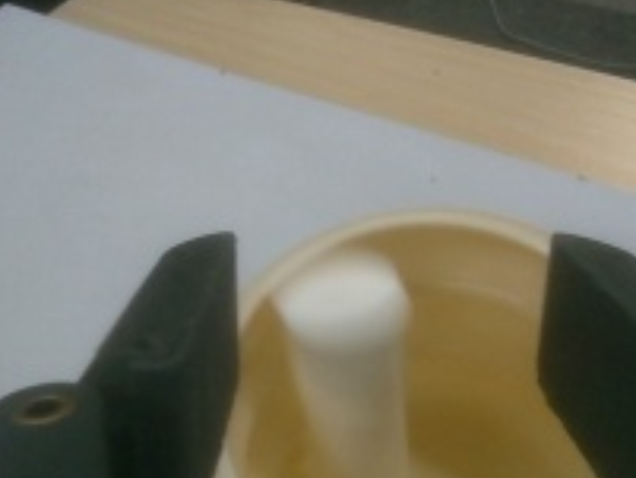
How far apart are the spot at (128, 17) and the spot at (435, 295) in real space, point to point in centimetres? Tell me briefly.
The distance from the spot at (128, 17) to the spot at (435, 295) is 38.2 cm.

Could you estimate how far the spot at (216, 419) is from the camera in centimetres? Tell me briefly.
Relative to the camera, the spot at (216, 419) sits at a depth of 8.6 cm.

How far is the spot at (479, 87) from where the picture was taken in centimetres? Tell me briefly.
The range from the camera to the spot at (479, 87) is 37.1 cm.

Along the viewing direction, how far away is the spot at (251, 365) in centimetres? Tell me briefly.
The distance between the lens and the spot at (251, 365) is 15.0 cm.

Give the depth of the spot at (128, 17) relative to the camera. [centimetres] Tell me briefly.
The spot at (128, 17) has a depth from the camera of 47.3 cm.

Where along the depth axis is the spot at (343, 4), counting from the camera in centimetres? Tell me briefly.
The distance from the camera to the spot at (343, 4) is 164.9 cm.

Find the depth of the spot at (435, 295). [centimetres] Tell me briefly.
The z-distance from the camera to the spot at (435, 295) is 16.8 cm.

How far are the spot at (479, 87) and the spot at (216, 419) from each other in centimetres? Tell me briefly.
As the crow flies, the spot at (479, 87) to the spot at (216, 419) is 32.0 cm.

